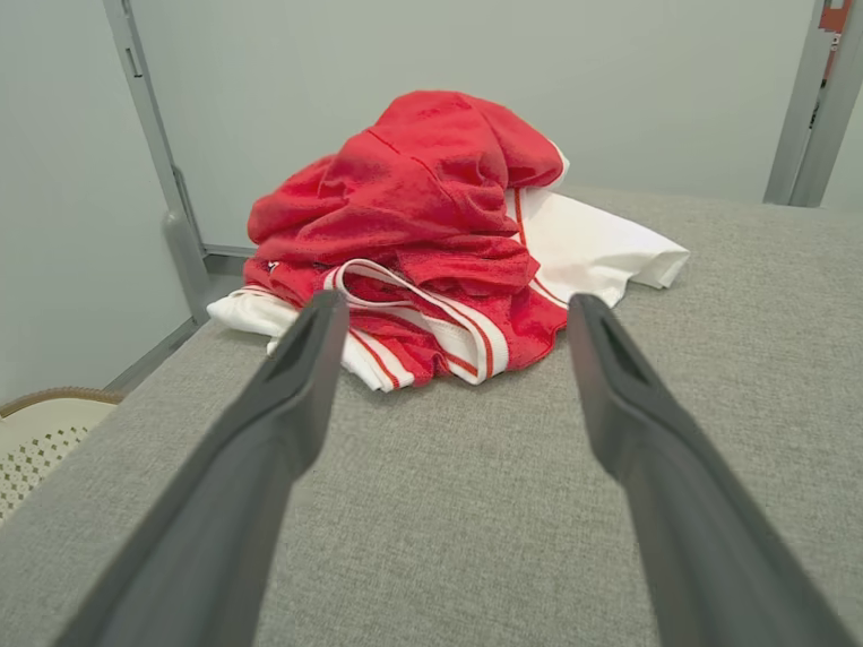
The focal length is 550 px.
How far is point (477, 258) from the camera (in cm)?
30.3
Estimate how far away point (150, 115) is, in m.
0.725
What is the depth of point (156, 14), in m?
0.855
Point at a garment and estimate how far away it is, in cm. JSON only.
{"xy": [422, 223], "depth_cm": 28.0}
